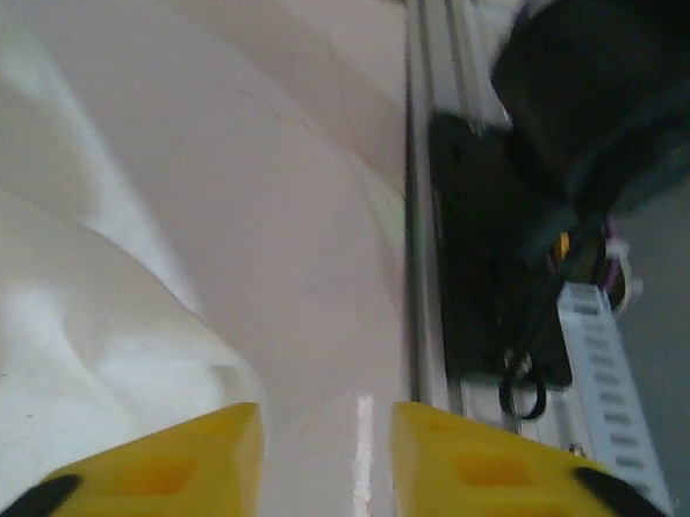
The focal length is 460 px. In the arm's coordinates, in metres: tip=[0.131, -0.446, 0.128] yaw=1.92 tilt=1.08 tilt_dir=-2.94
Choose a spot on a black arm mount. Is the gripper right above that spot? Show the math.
Black arm mount: pixel (493, 280)
Spot straight below the gripper: (257, 495)
Error right in the image ≈ 0.123 m
Error up in the image ≈ 0.110 m
Image right, in the arm's axes = (cos(yaw), sin(yaw)) = (cos(1.92), sin(1.92)) = (-0.342, 0.940)
Image up, in the arm's axes = (-sin(yaw), cos(yaw)) = (-0.940, -0.342)
Move = error right * image right + error up * image up = 0.123 * (-0.342, 0.940) + 0.110 * (-0.940, -0.342) = (-0.145, 0.078) m
Goal = tip + move = (0.131, -0.446) + (-0.145, 0.078) = (-0.014, -0.368) m
Length of the move = sqrt((-0.145)^2 + 0.078^2) = 0.165 m
Lined up (within 0.02 m)? 0.165 >= 0.02, so no
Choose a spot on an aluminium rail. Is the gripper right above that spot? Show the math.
Aluminium rail: pixel (417, 210)
Spot straight below the gripper: (257, 495)
Error right in the image ≈ 0.085 m
Error up in the image ≈ 0.156 m
Image right, in the arm's axes = (cos(yaw), sin(yaw)) = (cos(1.92), sin(1.92)) = (-0.342, 0.940)
Image up, in the arm's axes = (-sin(yaw), cos(yaw)) = (-0.940, -0.342)
Move = error right * image right + error up * image up = 0.085 * (-0.342, 0.940) + 0.156 * (-0.940, -0.342) = (-0.176, 0.027) m
Goal = tip + move = (0.131, -0.446) + (-0.176, 0.027) = (-0.045, -0.419) m
Length of the move = sqrt((-0.176)^2 + 0.027^2) = 0.178 m
Lined up (within 0.02 m)? 0.178 >= 0.02, so no
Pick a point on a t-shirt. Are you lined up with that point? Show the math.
T-shirt: pixel (63, 327)
Spot straight below the gripper: (257, 495)
Error right in the image ≈ -0.085 m
Error up in the image ≈ 0.056 m
Image right, in the arm's axes = (cos(yaw), sin(yaw)) = (cos(1.92), sin(1.92)) = (-0.342, 0.940)
Image up, in the arm's axes = (-sin(yaw), cos(yaw)) = (-0.940, -0.342)
Move = error right * image right + error up * image up = -0.085 * (-0.342, 0.940) + 0.056 * (-0.940, -0.342) = (-0.024, -0.099) m
Goal = tip + move = (0.131, -0.446) + (-0.024, -0.099) = (0.107, -0.545) m
Length of the move = sqrt((-0.024)^2 + (-0.099)^2) = 0.102 m
Lined up (within 0.02 m)? 0.102 >= 0.02, so no
